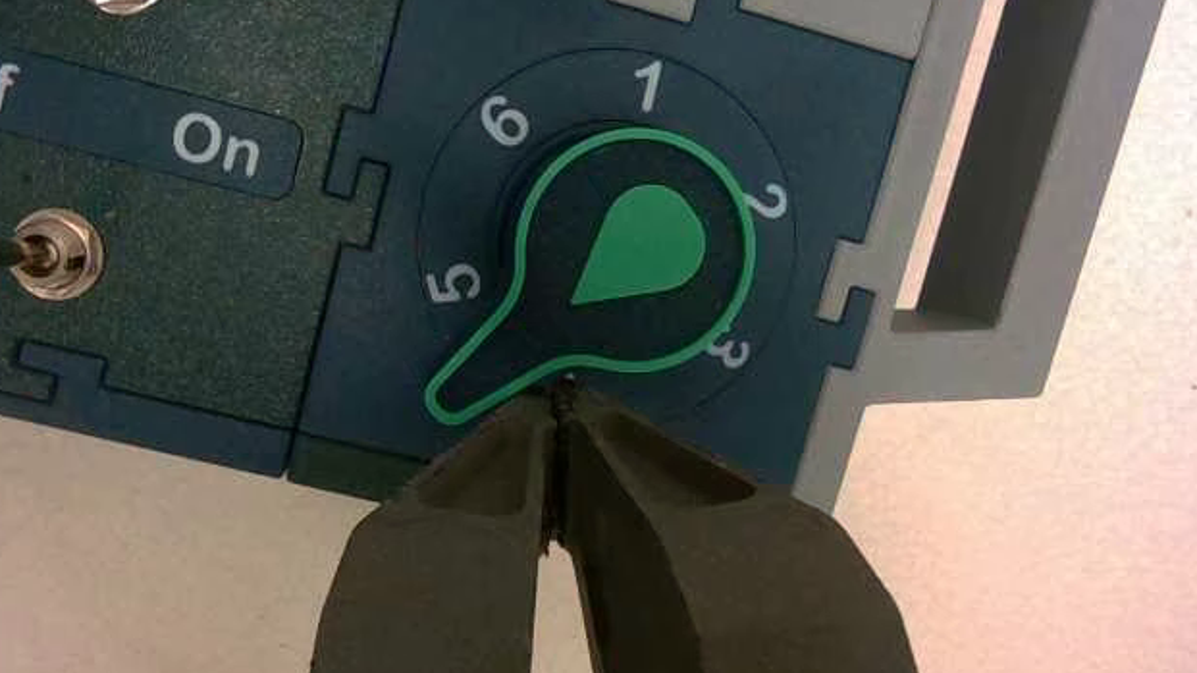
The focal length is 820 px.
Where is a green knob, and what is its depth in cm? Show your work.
Pixel: (642, 259)
Edges: (514, 253), (701, 351)
Apparent size = √((701 - 514)² + (351 - 253)²) = 211 px
Real size ≈ 3.7 cm
Depth = focal length × real size / apparent size = 820 × 3.7 / 211 = 14.4 cm
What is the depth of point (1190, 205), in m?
0.263
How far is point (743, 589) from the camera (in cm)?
7.3
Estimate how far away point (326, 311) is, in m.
0.158
